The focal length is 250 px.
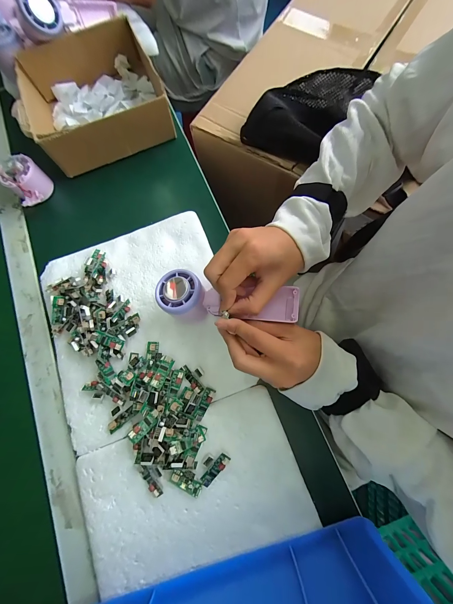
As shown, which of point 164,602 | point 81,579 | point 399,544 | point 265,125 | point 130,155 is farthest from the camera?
point 399,544

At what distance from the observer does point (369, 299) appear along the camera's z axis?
0.316m

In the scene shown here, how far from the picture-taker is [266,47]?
0.469 m

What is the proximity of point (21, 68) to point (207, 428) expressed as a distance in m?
0.629

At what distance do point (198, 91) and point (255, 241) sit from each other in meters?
0.761

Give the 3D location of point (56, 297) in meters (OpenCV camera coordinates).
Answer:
(-0.230, -0.006, 0.339)

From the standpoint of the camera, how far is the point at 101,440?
31.0cm

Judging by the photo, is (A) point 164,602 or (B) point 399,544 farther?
(B) point 399,544

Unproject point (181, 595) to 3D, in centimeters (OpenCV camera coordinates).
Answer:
(-4.6, 30.0, 25.5)

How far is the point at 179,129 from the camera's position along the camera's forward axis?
1.356 ft

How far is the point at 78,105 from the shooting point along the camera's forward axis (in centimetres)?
43.3

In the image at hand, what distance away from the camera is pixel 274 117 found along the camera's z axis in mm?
378

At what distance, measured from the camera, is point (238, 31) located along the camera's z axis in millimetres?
648

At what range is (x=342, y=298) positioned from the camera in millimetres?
345

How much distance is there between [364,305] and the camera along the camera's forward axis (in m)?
0.324

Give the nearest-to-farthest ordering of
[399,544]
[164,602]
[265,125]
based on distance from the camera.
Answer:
[164,602]
[265,125]
[399,544]

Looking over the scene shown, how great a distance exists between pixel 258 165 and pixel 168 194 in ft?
0.594

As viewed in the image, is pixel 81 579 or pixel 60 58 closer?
pixel 81 579

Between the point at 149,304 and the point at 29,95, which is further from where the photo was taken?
the point at 29,95

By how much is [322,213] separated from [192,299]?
0.175 m

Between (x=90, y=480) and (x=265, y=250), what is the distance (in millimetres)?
334

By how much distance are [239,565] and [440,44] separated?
0.548m

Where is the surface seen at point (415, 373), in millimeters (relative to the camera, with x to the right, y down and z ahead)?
(192, 73, 254)
